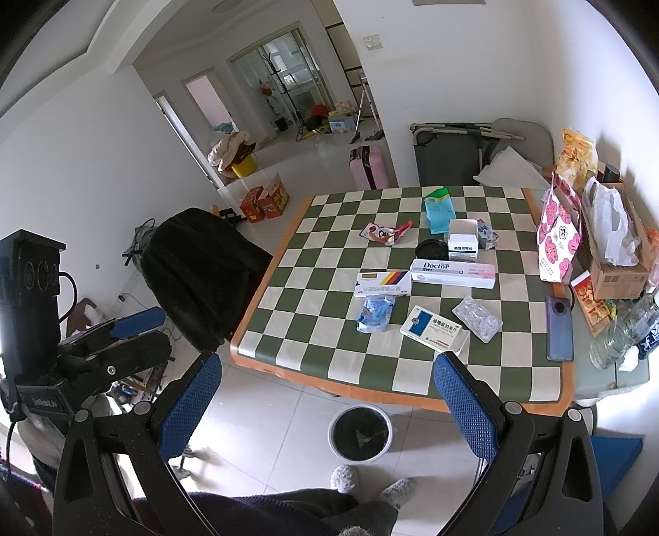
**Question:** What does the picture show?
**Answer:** A table with a checkered cloth holds small boxes and packets in a white-walled room, with black and blue gripper jaws in the foreground.

**Question:** camera distance: the black liner @ (360, 432) less than the red-white wrapper @ (385, 233)?
**Answer:** No

**Question:** I need the actual distance from the green-and-cream checkered table @ (312, 354) to the dark-draped chair @ (197, 268), not the on-screen one. (Unit: cm) No need to be exact.
**Answer:** About 76 cm

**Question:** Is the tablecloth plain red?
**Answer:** No, it has a green and white checkered pattern.

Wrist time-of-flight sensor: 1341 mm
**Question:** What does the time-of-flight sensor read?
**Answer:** 1341 mm

